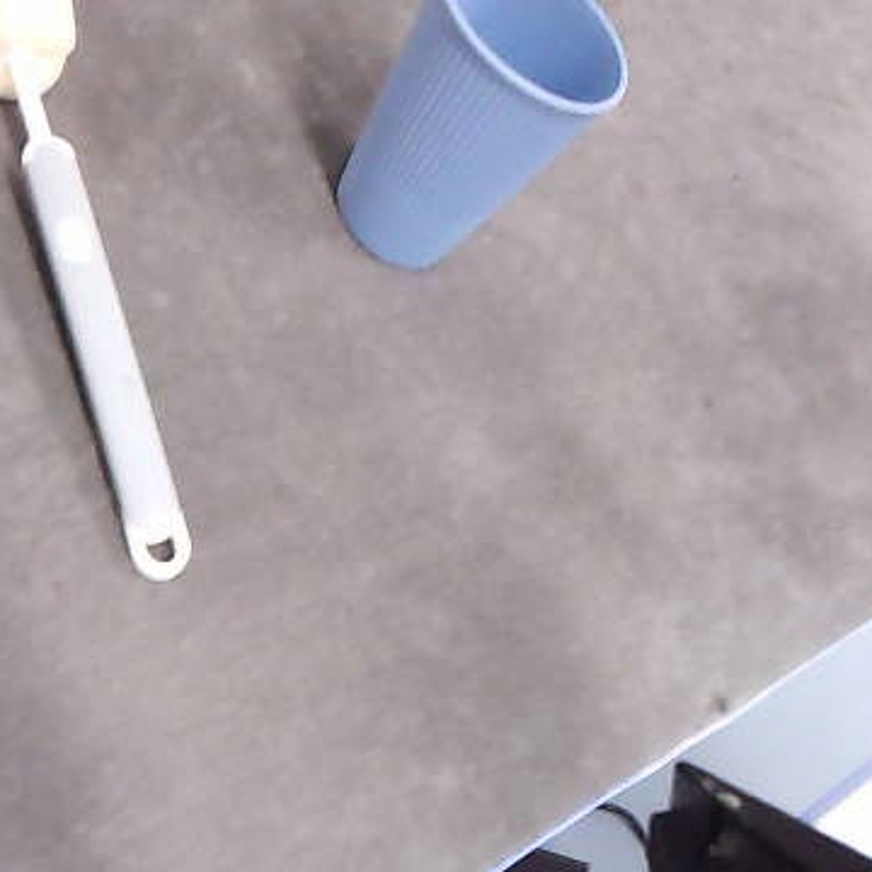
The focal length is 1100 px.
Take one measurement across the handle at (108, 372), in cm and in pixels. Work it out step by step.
Physical span ≈ 16.4 cm
Opposite edges: (40, 137), (169, 578)
Span in the image = sqrt((169 - 40)^2 + (578 - 137)^2) = 459 px
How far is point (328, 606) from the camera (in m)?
0.384
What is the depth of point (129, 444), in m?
0.358
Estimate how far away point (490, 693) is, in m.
0.402
